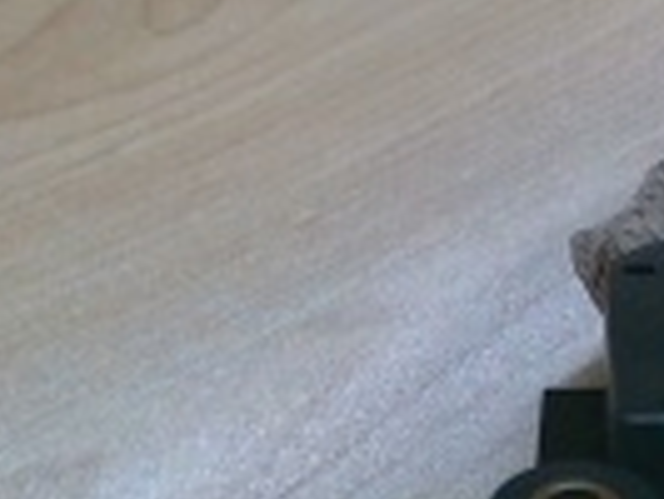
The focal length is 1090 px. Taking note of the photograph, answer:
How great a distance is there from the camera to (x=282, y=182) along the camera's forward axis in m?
0.15

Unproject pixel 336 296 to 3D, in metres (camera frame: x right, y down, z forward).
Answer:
(0.001, 0.006, 0.138)

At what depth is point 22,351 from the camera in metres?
0.14

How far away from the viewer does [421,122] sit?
0.489 feet

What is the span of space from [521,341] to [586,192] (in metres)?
0.02

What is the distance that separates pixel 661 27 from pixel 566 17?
0.01 m

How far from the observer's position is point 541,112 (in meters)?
0.15

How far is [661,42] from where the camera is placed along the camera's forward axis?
0.498 feet

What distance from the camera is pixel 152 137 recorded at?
0.15 metres

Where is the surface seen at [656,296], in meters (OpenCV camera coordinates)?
(0.028, 0.004, 0.091)

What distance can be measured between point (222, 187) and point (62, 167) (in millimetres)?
20

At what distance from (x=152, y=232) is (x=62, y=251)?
0.01 metres

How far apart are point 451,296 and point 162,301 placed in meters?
0.04

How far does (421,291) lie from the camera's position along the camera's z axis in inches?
5.38

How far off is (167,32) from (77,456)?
0.199 ft

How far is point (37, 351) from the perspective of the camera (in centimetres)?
13.8

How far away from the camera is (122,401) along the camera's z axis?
13.4cm

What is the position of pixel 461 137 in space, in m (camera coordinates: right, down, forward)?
(0.018, -0.015, 0.147)
